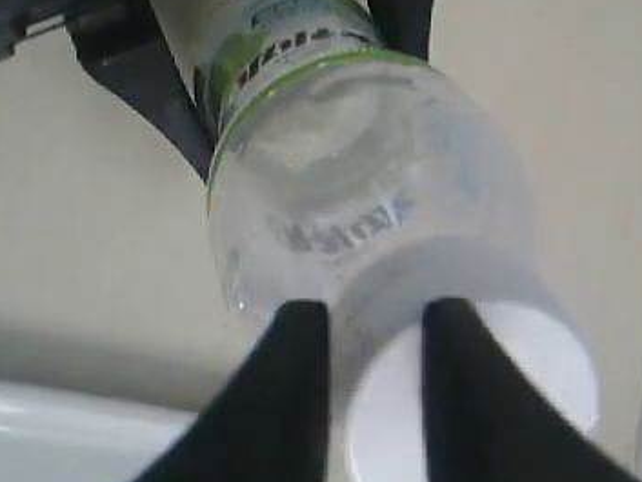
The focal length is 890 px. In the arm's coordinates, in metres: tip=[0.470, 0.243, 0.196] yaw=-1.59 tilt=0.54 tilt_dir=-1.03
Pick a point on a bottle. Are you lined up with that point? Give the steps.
Bottle: at (370, 197)
Spot straight below the gripper: (381, 369)
Offset right in the image ≈ 0.014 m
Offset up in the image ≈ 0.018 m
Image right, in the arm's axes = (cos(yaw), sin(yaw)) = (cos(-1.59), sin(-1.59)) = (-0.019, -1.000)
Image up, in the arm's axes = (-sin(yaw), cos(yaw)) = (1.000, -0.019)
Move = offset right × image right + offset up × image up = 0.014 × (-0.019, -1.000) + 0.018 × (1.000, -0.019) = (0.018, -0.014) m
New position = tip + move = (0.470, 0.243) + (0.018, -0.014) = (0.488, 0.229) m
Length of the move = √(0.018² + (-0.014)²) = 0.023 m
Lined up (within 0.02 m)? 0.023 ≥ 0.02, so no
